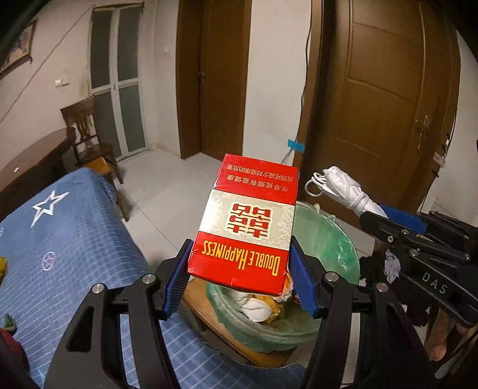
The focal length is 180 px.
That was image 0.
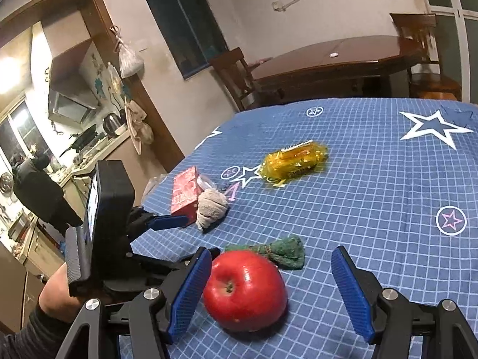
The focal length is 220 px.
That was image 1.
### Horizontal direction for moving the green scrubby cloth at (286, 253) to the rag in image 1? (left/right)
Left

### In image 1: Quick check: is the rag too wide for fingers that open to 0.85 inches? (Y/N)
Y

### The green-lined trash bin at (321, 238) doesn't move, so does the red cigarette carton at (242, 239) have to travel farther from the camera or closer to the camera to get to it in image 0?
Farther

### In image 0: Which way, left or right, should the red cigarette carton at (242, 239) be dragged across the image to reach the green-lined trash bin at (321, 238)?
Right

